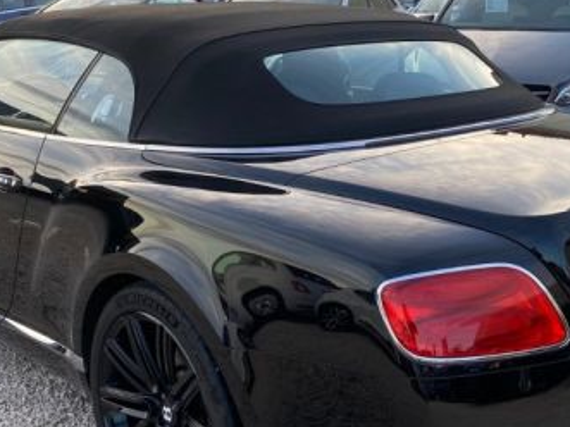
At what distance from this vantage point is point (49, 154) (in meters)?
3.06

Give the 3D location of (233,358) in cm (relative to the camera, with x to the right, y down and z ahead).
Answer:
(-13, 36, 226)

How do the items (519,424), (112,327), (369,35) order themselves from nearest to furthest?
(519,424), (112,327), (369,35)

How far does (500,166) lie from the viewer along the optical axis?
8.22 ft

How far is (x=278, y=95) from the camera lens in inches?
112

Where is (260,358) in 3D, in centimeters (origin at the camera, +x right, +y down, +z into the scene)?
(-6, 35, 220)

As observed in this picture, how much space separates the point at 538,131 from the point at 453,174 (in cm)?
66

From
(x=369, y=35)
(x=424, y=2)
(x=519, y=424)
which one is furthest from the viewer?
(x=424, y=2)

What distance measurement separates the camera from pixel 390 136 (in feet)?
9.21

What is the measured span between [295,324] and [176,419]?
0.61 meters

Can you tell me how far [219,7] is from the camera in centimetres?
360

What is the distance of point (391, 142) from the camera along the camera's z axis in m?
2.77

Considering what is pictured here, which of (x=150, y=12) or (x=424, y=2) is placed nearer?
(x=150, y=12)

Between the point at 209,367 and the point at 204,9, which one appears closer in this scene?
the point at 209,367

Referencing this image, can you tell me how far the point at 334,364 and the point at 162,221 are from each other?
695mm

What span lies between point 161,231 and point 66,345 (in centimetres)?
71

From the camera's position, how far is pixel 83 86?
3.14m

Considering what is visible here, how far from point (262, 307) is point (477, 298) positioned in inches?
20.9

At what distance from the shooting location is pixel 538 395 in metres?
2.00

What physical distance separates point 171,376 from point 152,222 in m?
0.43

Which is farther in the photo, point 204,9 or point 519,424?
point 204,9

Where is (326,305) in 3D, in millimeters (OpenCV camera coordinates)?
(98, 213, 2084)

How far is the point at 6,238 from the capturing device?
3.22 metres
